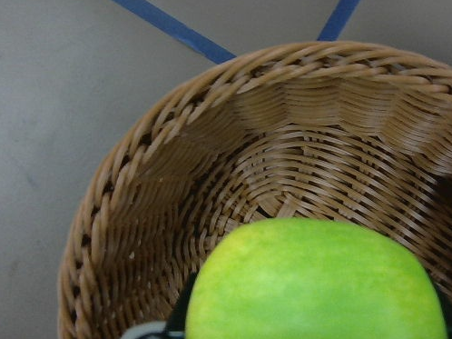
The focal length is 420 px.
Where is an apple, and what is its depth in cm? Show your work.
Position in the image: (286, 286)
Endpoints: (193, 286), (433, 286)
Apparent size = 433 - 193 = 240 px
Actual size ~ 8.4 cm
Distance = focal length * actual size / apparent size = 420 * 8.4 / 240 = 14.7 cm
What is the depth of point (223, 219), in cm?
24.2
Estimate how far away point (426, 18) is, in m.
0.241
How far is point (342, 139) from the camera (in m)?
0.237
